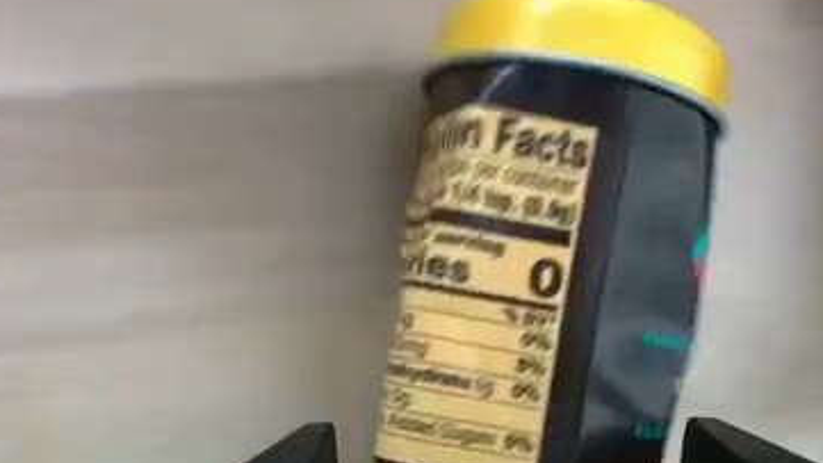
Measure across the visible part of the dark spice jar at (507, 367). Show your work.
Physical span ≈ 4.1 cm
Edges: (390, 346), (677, 398)
Span in the image = √((677 − 390)² + (398 − 346)²) = 292 px
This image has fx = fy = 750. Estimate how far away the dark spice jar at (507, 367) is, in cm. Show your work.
Distance from the camera = focal length × physical span ÷ span in the image = 750 × 4.1 ÷ 292 = 10.5 cm
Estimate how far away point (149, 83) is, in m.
0.132
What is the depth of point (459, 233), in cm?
9.9
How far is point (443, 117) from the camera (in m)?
0.104
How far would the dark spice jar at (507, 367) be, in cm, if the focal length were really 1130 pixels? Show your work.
Distance from the camera = focal length × physical span ÷ span in the image = 1130 × 4.1 ÷ 292 = 15.9 cm
